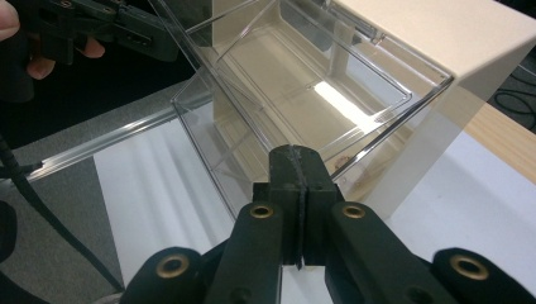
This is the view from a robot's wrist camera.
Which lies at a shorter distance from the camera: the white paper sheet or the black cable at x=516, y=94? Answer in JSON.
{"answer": "white paper sheet"}
